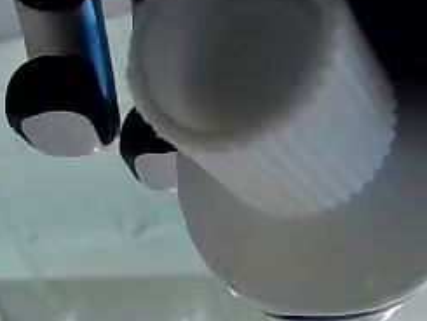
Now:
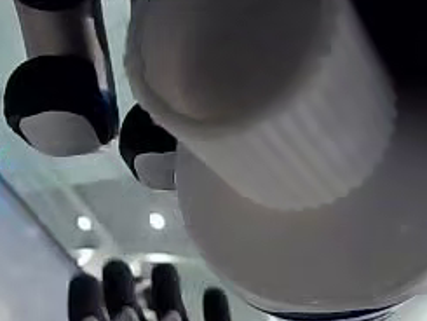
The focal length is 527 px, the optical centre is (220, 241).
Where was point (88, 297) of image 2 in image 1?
moved
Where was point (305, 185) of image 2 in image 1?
moved
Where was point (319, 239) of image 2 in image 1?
moved
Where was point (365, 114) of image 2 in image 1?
on the gripper
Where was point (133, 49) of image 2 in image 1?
on the gripper
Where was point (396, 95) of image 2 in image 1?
on the gripper
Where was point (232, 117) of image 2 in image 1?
on the gripper
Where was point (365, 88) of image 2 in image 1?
on the gripper
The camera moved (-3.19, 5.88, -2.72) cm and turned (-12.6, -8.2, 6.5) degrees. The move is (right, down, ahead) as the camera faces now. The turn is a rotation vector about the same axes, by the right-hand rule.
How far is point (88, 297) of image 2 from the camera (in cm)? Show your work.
Same point in image 1: it moved, so can't triangulate
Estimated depth ≈ 22.9 cm
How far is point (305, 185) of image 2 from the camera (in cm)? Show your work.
Same point in image 1: it moved, so can't triangulate
Estimated depth ≈ 6.7 cm
